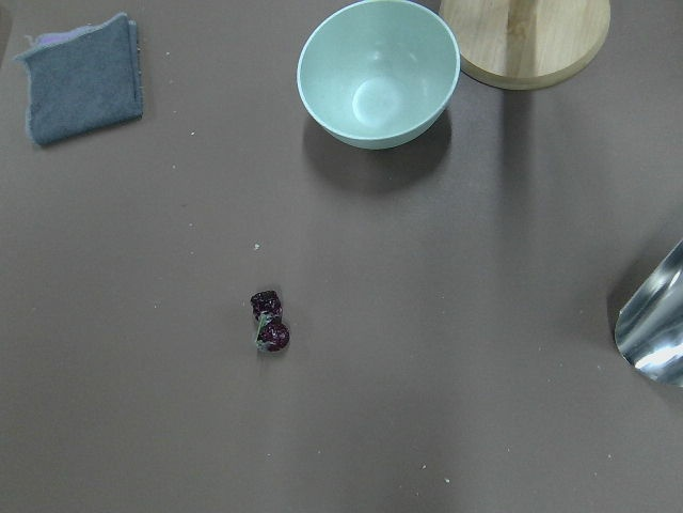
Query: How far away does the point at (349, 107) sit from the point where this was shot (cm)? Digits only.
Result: 44.8
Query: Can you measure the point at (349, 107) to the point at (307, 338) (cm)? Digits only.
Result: 21.0
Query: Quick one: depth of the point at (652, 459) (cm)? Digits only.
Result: 34.9
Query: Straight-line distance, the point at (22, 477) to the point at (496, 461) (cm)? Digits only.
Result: 39.9
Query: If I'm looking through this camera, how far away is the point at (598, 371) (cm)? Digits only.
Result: 37.0
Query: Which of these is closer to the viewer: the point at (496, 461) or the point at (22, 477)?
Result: point at (496, 461)
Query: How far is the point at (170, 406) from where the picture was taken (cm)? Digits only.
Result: 42.0
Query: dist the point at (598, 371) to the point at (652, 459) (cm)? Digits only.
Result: 6.8
